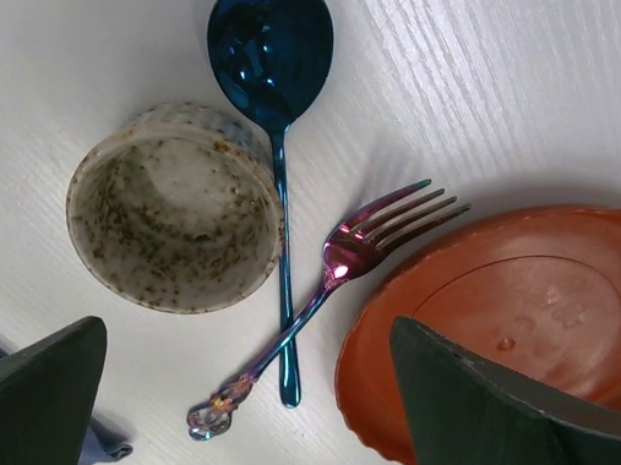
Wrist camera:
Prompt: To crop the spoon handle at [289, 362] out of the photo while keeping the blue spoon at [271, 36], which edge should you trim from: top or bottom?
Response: bottom

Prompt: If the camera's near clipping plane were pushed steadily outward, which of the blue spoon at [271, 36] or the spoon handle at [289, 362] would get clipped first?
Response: the blue spoon

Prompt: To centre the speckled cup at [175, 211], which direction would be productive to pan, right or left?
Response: left

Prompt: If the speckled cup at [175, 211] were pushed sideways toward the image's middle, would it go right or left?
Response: right

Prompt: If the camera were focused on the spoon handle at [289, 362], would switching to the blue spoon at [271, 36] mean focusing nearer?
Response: yes

